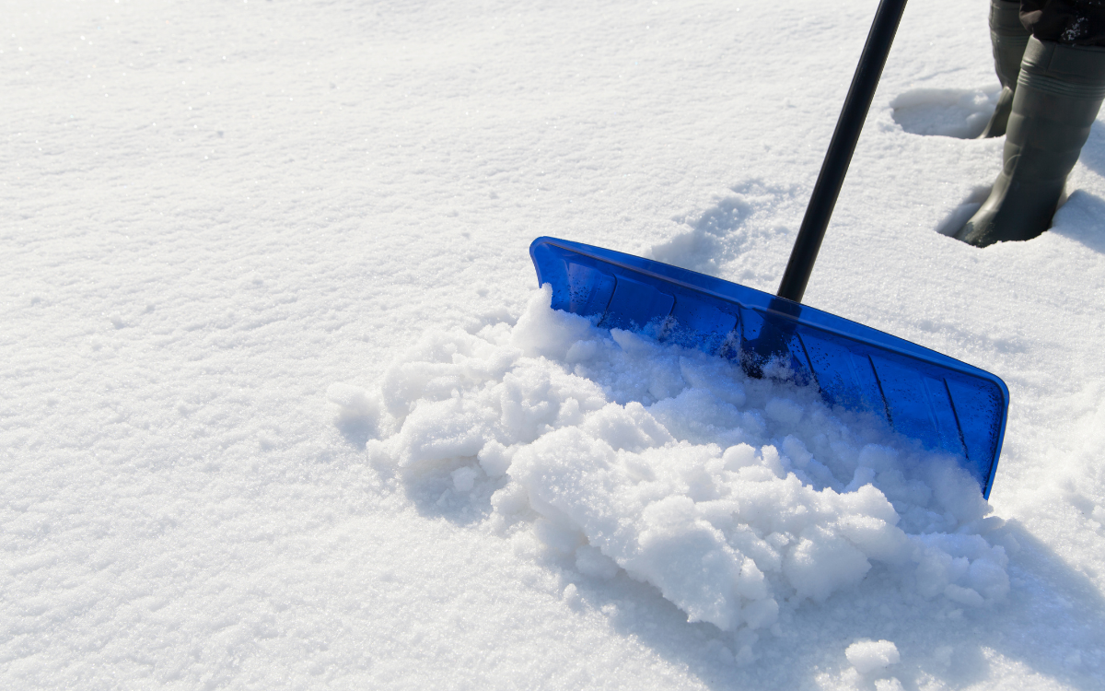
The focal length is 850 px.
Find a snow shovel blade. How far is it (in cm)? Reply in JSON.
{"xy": [795, 337], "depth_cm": 89.8}
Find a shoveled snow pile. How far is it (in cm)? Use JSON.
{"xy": [679, 469], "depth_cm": 79.3}
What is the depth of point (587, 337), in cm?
98.2
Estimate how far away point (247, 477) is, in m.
0.847
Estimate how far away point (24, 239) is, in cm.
116.7
